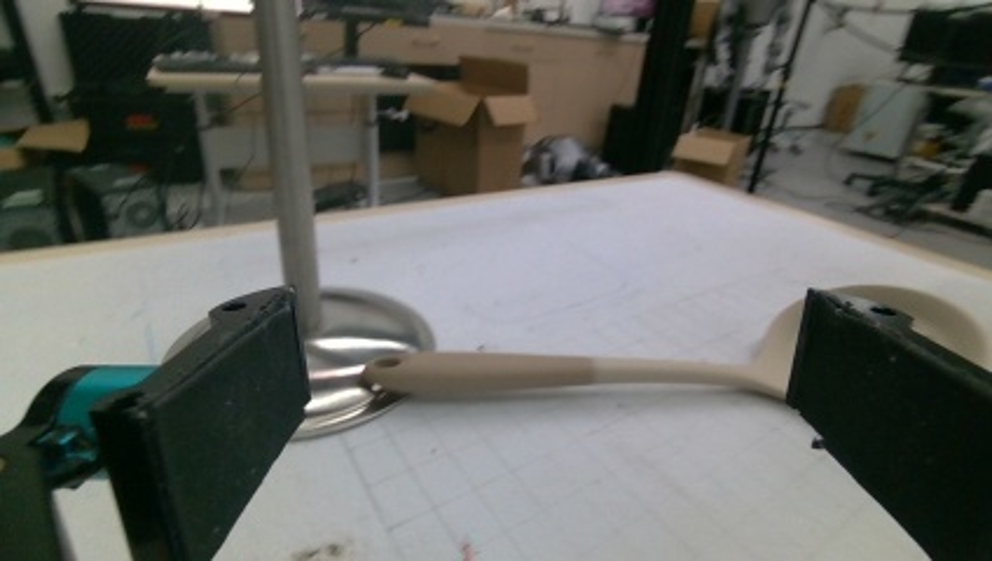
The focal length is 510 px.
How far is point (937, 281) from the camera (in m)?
0.47
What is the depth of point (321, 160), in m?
1.99
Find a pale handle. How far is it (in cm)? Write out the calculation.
Pixel: (422, 372)
Edges: (363, 374), (747, 374)
Size in pixels = 747 - 363 = 384 px
True size ~ 21.6 cm
Depth = focal length * true size / size in pixels = 510 * 21.6 / 384 = 28.7 cm
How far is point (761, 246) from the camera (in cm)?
51.4
